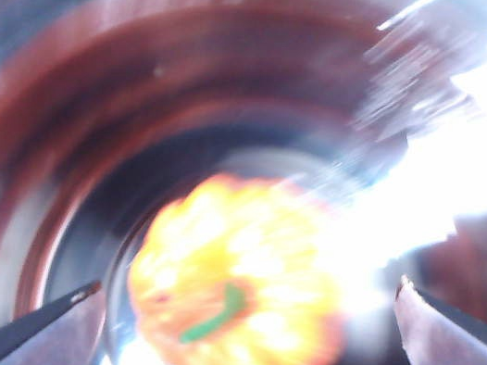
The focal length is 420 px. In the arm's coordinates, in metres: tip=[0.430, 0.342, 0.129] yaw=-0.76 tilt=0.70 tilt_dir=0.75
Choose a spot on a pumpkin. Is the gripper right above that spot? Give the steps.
Pumpkin: pixel (236, 333)
Spot straight below the gripper: (251, 292)
Error right in the image ≈ -0.005 m
Error up in the image ≈ -0.013 m
Image right, in the arm's axes = (cos(yaw), sin(yaw)) = (cos(-0.76), sin(-0.76)) = (0.725, -0.689)
Image up, in the arm's axes = (-sin(yaw), cos(yaw)) = (0.689, 0.725)
Move = error right × image right + error up × image up = -0.005 × (0.725, -0.689) + (-0.013) × (0.689, 0.725) = (-0.013, -0.006) m
New position = tip + move = (0.430, 0.342) + (-0.013, -0.006) = (0.417, 0.336) m
Distance to move = √((-0.013)² + (-0.006)²) = 0.014 m
Lined up (within 0.02 m)? 0.014 < 0.02, so yes
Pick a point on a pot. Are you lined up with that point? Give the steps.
Pot: pixel (31, 176)
Spot straight below the gripper: (251, 292)
Error right in the image ≈ -0.091 m
Error up in the image ≈ 0.052 m
Image right, in the arm's axes = (cos(yaw), sin(yaw)) = (cos(-0.76), sin(-0.76)) = (0.725, -0.689)
Image up, in the arm's axes = (-sin(yaw), cos(yaw)) = (0.689, 0.725)
Move = error right × image right + error up × image up = -0.091 × (0.725, -0.689) + 0.052 × (0.689, 0.725) = (-0.030, 0.100) m
New position = tip + move = (0.430, 0.342) + (-0.030, 0.100) = (0.400, 0.442) m
Distance to move = √((-0.030)² + 0.100²) = 0.104 m
Lined up (within 0.02 m)? 0.104 ≥ 0.02, so no
